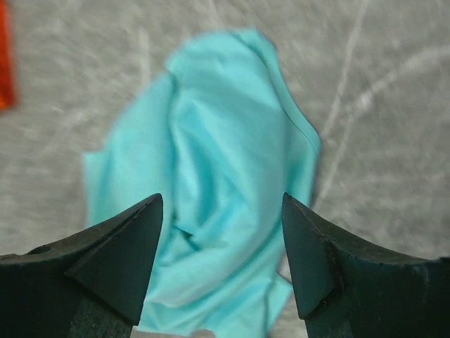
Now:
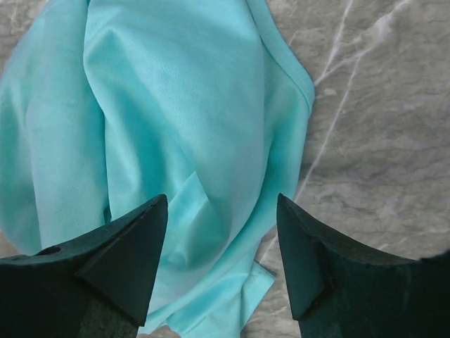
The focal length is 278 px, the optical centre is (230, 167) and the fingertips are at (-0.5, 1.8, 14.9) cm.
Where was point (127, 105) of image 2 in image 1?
[195, 147]
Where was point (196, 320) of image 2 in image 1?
[228, 317]
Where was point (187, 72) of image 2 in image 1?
[235, 126]
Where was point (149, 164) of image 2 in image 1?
[205, 186]
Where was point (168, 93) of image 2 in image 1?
[223, 138]
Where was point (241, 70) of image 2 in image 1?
[269, 125]
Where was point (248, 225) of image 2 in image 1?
[272, 235]
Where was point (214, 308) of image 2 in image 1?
[243, 308]
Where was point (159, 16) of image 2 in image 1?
[218, 93]
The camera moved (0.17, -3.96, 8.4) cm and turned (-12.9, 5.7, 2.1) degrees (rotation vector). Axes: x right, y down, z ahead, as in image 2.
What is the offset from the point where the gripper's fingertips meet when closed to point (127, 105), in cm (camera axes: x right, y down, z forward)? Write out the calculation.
In image 1: (195, 147)
Lens distortion: small
Corrected for the turn = (195, 147) rotated by (12.9, -5.7, -2.1) degrees = (162, 83)
Shift in x = 162 - 127 = 35 px
Pixels from centre = 162 - 230 = -68 px
Depth = (focal length × move right - pixels from centre × move ahead) / shift = (278 × 0.17 - (-68) × 8.4) / 35 = (47.26 - (-571.2)) / 35 = 618.46 / 35 = 17.7 cm
Right of the camera = (x - centre x) × depth / focal length = (127 - 230) × 17.7 / 278 = -6.6 cm
Down from the camera = (y - centre y) × depth / focal length = (105 - 167) × 17.7 / 278 = -3.9 cm
From the fingertips = (right, down, depth) - fingertips = (-6.6, -3.9, 17.7) - (-0.5, 1.8, 14.9) = (-6.1, -5.7, 2.8) cm
If I closed now, would that point be between the fingertips? no
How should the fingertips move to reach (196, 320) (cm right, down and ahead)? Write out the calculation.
In image 1: (228, 317)
Lens distortion: small
Corrected for the turn = (228, 317) rotated by (12.9, -5.7, -2.1) degrees = (205, 245)
Shift in y = 245 - 320 = -75 px
Pixels from centre = 245 - 167 = 78 px
Depth = (focal length × move down - pixels from centre × move ahead) / shift = (278 × (-3.96) - 78 × 8.4) / (-75) = (-1100.88 - 655.2) / (-75) = -1756.08 / (-75) = 23.4 cm
Right of the camera = (x - centre x) × depth / focal length = (196 - 230) × 23.4 / 278 = -2.9 cm
Down from the camera = (y - centre y) × depth / focal length = (320 - 167) × 23.4 / 278 = 12.9 cm
From the fingertips = (right, down, depth) - fingertips = (-2.9, 12.9, 23.4) - (-0.5, 1.8, 14.9) = (-2.4, 11.1, 8.5) cm
If I closed now, would that point be between the fingertips? no
